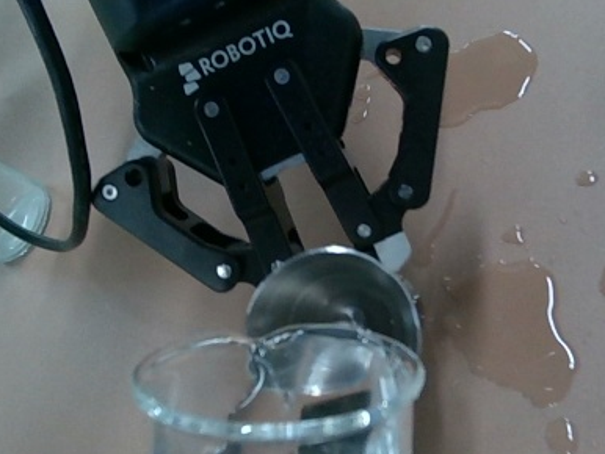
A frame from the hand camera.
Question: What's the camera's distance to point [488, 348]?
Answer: 0.264 m.

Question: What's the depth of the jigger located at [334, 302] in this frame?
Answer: 0.182 m.

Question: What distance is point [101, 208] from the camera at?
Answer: 0.220 m.

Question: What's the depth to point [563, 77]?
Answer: 0.296 m.

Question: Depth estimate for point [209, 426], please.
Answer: 0.100 m.

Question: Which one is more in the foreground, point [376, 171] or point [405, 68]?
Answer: Point [405, 68].

